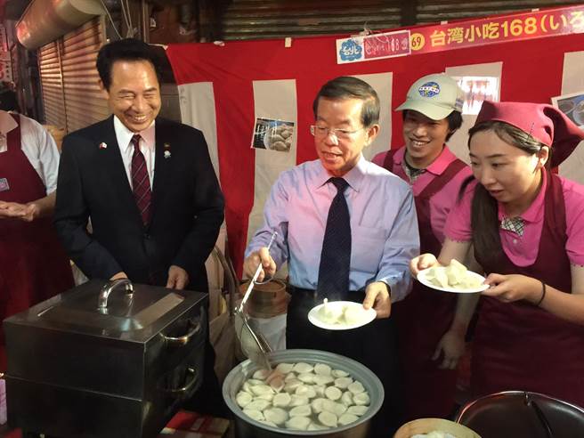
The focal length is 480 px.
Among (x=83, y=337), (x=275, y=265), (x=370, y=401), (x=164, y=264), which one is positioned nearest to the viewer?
(x=83, y=337)

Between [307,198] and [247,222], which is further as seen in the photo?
[247,222]

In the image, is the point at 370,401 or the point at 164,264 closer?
the point at 370,401

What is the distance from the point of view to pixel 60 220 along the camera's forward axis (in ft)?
7.61

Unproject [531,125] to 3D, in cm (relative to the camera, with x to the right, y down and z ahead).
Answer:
(88, -34, 176)

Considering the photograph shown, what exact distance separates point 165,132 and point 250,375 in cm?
133

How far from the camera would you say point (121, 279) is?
1584 millimetres

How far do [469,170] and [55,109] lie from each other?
7600mm

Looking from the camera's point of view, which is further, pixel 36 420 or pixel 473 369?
pixel 473 369

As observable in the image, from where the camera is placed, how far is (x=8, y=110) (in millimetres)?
2797

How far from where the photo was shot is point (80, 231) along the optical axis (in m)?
2.31

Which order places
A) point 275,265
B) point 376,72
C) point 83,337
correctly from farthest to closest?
point 376,72 → point 275,265 → point 83,337

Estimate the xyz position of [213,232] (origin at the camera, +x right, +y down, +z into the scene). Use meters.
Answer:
(-0.41, 0.07, 2.51)

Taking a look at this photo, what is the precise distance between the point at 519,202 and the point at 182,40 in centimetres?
398

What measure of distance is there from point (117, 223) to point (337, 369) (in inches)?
51.0

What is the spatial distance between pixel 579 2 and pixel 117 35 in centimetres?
414

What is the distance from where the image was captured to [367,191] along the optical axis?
2092mm

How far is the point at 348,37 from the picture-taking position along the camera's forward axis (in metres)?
3.85

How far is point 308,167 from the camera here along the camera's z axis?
2193mm

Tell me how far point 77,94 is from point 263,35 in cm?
307

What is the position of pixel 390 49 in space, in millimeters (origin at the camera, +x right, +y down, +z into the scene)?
(768, -1324, 3721)

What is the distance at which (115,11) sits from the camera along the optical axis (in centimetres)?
450

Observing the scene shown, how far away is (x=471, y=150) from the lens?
1.87 metres
